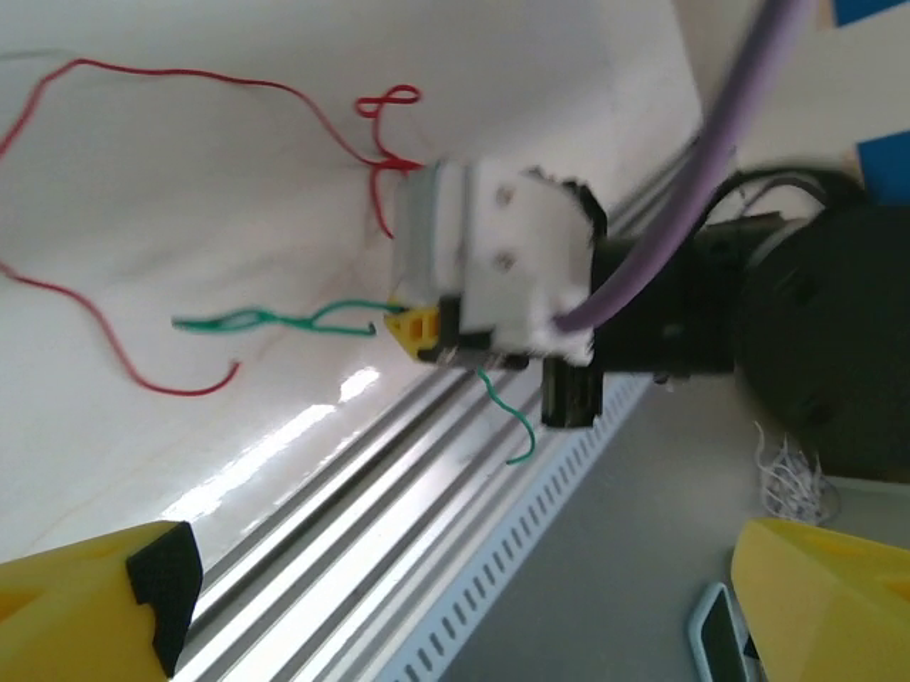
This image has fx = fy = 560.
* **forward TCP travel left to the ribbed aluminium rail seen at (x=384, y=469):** 18.2 centimeters.
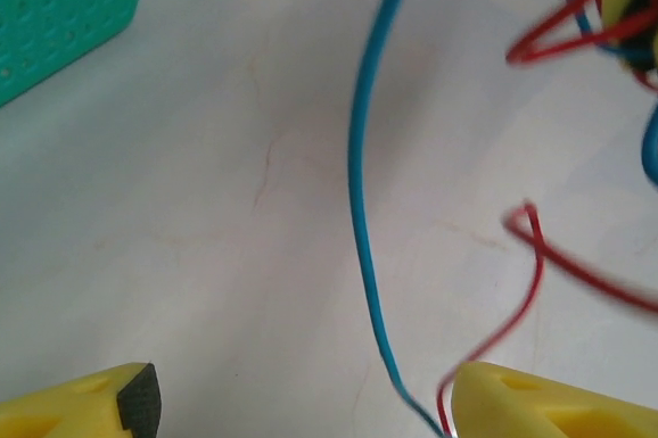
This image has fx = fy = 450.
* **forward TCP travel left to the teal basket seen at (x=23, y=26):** 10.3 centimeters.
